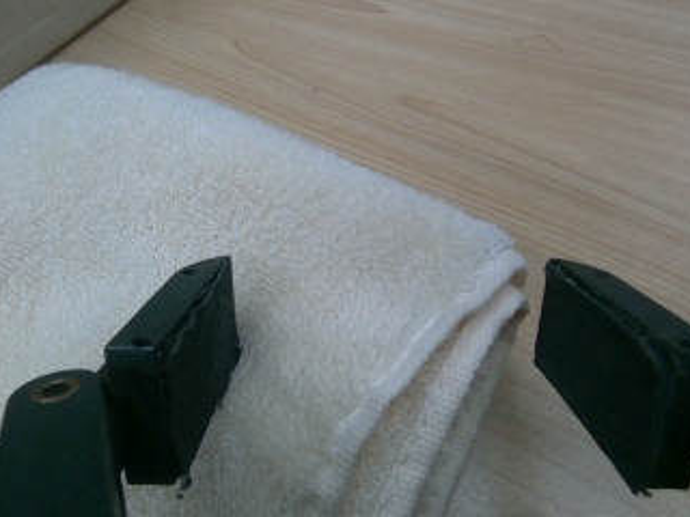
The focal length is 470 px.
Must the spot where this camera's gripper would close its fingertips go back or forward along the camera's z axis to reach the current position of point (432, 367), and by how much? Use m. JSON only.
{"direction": "back", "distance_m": 0.026}

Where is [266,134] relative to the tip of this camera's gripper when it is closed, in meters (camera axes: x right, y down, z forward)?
(-0.029, -0.039, 0.004)

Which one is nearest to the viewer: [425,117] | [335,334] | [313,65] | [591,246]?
[335,334]

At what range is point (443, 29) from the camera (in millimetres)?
213

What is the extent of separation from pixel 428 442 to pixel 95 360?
64mm

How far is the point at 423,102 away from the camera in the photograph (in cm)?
18.8

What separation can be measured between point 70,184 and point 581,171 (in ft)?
0.514

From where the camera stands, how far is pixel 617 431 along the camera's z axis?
7.3 centimetres

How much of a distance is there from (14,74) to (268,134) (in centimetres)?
17.9

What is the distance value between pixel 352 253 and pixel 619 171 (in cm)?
11.7

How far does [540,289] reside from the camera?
0.457ft

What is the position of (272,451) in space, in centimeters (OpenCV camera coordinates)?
(-1.2, 3.3, 8.1)

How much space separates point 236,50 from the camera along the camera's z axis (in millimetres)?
219

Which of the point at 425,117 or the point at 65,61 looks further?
the point at 65,61

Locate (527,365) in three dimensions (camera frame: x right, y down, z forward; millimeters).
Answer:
(50, 29, 129)

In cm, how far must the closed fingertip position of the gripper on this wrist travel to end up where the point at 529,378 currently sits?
5.0

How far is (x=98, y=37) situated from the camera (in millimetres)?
236

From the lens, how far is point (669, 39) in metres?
0.195

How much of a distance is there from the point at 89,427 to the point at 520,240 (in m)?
0.131

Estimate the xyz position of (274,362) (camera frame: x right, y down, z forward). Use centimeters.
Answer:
(-1.3, 2.0, 8.8)

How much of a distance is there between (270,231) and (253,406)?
0.037 metres

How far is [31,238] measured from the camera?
0.336 feet

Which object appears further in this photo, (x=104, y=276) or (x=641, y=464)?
(x=104, y=276)

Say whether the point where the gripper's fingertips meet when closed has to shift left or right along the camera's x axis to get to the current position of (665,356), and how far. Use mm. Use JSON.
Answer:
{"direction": "right", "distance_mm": 35}

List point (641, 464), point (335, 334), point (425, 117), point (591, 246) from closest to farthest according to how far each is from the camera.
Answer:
1. point (641, 464)
2. point (335, 334)
3. point (591, 246)
4. point (425, 117)

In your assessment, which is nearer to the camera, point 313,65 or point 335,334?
point 335,334

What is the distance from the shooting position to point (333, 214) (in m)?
0.102
